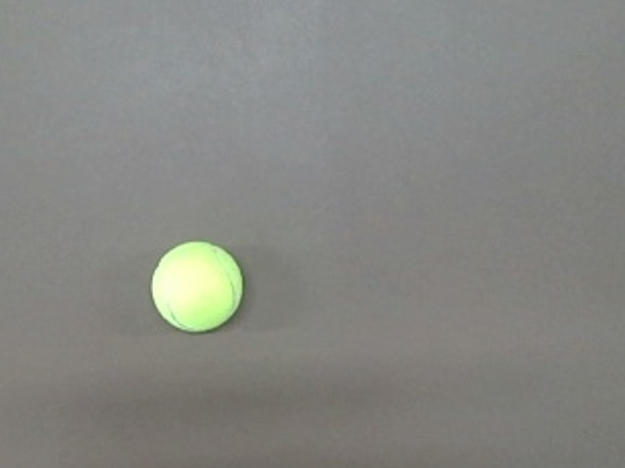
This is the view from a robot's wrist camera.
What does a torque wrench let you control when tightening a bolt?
A torque wrench lets you control how much turning force is applied to the bolt.

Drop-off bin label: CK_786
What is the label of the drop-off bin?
The drop-off bin's label is CK_786.

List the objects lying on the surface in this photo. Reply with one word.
Ball

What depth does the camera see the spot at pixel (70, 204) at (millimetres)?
598 millimeters

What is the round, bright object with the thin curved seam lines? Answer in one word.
Ball

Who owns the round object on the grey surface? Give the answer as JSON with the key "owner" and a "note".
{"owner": null, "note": "The photo can't show who owns it, so I can't tell."}

